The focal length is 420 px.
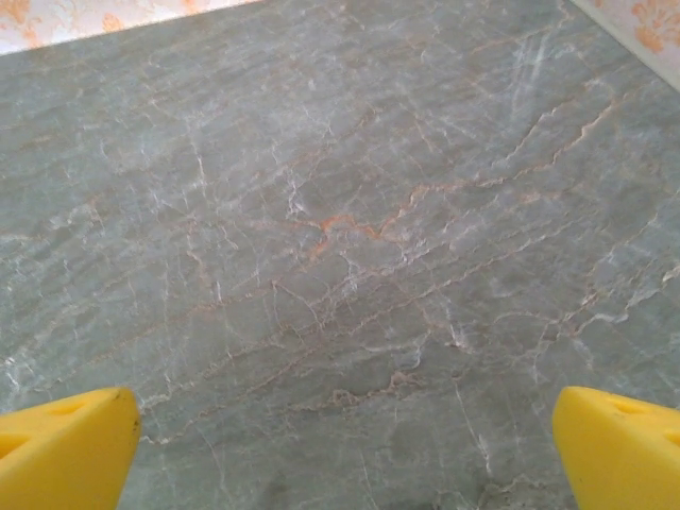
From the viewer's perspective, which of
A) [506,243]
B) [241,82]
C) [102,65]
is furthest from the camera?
[102,65]

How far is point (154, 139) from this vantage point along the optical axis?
0.26 m

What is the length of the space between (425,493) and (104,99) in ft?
1.03

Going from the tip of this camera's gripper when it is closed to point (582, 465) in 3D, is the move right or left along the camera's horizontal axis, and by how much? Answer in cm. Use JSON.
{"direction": "right", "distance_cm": 4.8}

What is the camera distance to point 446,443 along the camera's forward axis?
14.4cm

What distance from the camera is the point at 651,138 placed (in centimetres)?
21.5

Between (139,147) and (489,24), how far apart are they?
25.4 centimetres

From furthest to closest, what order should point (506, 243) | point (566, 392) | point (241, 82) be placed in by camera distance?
point (241, 82), point (506, 243), point (566, 392)

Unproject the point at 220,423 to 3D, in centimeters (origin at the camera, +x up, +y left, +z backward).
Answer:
(-6.5, 4.7, -15.6)

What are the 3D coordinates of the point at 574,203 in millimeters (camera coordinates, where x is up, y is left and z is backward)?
(23, -110, -197)

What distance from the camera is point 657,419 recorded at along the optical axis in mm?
74

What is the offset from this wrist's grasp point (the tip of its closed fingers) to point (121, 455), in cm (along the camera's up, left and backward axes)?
(-0.9, 4.8, 0.5)

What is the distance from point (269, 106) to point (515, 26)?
0.18m

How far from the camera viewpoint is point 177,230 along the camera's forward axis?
0.701 ft

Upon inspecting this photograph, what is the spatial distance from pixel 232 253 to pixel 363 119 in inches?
4.49

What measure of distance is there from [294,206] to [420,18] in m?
0.20

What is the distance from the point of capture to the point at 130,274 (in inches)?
7.89

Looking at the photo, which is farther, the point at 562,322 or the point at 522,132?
the point at 522,132

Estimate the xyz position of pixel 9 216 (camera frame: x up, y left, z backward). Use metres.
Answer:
(0.020, 0.190, -0.233)

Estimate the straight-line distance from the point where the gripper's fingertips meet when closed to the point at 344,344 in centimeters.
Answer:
7.5

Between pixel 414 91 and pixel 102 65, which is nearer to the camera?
pixel 414 91

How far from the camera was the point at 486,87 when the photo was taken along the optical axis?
25.4cm

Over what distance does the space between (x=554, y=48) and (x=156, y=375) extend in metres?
0.30

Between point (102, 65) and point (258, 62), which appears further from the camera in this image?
point (102, 65)

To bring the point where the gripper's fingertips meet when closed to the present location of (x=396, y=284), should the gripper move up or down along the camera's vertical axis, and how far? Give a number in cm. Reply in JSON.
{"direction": "up", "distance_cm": 2.1}

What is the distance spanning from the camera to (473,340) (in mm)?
164

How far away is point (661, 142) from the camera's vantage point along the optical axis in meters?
0.21
